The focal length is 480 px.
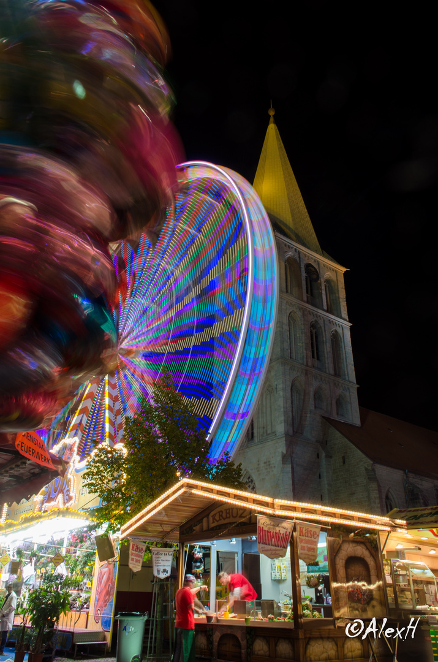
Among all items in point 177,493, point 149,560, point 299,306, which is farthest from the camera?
point 299,306

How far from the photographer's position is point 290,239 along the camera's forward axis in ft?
128

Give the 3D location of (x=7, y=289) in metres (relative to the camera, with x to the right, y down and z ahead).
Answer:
(-0.87, -0.17, 1.99)

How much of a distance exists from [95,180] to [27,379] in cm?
98

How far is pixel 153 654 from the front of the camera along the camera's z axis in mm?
11094

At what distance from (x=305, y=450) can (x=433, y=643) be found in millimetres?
23136

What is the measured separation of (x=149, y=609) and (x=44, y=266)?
1637 centimetres

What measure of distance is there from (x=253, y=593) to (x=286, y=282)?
29871 mm

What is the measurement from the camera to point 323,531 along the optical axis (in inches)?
368

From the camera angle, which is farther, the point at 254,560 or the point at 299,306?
the point at 299,306

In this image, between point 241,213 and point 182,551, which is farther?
point 241,213

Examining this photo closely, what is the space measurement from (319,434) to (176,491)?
2619 centimetres

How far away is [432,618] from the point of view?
371 inches

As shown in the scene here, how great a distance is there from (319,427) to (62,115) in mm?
32919

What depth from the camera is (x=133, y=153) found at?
229 cm

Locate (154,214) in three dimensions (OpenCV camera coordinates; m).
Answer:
(-0.34, -0.62, 2.59)

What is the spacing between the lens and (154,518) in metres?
9.58

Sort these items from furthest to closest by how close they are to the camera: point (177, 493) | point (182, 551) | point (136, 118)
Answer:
1. point (182, 551)
2. point (177, 493)
3. point (136, 118)

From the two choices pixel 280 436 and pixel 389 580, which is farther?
pixel 280 436

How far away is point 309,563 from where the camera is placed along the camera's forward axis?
8555mm

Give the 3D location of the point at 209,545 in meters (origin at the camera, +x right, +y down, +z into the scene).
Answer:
(-0.31, 6.82, 15.38)

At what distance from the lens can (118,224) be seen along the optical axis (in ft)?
7.86

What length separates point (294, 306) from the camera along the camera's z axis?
1446 inches
